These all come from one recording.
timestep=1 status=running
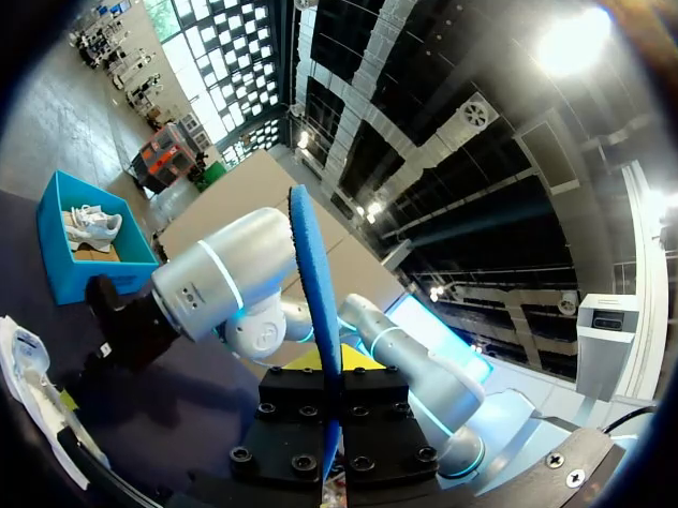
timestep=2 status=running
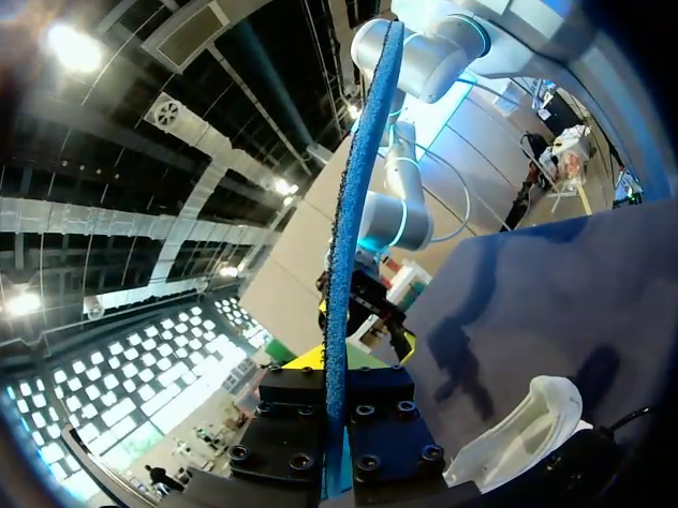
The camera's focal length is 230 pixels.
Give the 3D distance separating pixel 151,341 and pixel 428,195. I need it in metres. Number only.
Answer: 9.26
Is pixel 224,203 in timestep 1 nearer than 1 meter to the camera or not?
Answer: no
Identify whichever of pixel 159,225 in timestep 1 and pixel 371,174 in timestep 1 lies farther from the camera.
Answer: pixel 371,174 in timestep 1
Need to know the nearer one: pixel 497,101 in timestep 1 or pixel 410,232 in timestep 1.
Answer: pixel 497,101 in timestep 1
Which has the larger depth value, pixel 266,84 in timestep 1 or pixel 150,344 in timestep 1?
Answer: pixel 266,84 in timestep 1
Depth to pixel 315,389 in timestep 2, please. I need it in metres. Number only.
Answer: 0.07
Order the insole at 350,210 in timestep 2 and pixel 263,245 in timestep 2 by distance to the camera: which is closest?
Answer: insole at 350,210 in timestep 2
